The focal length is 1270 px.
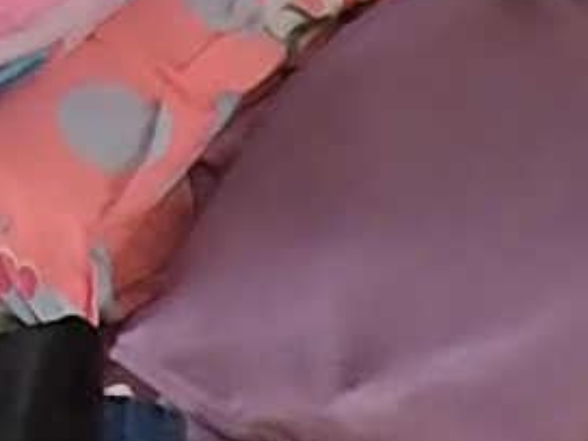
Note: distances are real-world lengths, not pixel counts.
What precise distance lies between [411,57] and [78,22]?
0.206m

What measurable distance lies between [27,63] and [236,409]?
0.216m

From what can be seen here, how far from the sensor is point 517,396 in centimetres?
63.7

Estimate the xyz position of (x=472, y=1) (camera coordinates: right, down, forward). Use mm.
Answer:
(111, -138, 807)

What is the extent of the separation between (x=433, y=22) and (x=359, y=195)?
0.146 metres

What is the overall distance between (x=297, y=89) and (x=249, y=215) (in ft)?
0.331

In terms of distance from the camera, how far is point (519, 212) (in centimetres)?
69.2

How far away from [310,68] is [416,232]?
14.0cm

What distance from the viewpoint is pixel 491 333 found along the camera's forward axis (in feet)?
2.157

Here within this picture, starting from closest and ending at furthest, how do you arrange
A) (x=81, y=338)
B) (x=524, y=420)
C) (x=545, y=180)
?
(x=81, y=338), (x=524, y=420), (x=545, y=180)

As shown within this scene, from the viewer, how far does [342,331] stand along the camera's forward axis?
649mm

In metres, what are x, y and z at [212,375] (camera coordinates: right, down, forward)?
(-0.040, 0.076, 0.627)

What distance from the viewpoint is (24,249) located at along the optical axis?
0.637m

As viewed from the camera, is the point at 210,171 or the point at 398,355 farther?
the point at 210,171

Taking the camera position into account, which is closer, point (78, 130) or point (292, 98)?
point (78, 130)

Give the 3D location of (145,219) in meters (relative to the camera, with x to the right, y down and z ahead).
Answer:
(-0.082, -0.001, 0.703)

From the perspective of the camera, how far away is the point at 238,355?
63.7 cm

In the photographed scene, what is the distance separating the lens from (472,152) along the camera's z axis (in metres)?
0.716

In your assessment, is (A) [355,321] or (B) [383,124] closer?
(A) [355,321]

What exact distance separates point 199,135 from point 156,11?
3.11 inches

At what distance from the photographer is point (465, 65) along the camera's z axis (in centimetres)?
76.1

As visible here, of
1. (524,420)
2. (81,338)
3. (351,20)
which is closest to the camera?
(81,338)

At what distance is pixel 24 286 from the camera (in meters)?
0.642
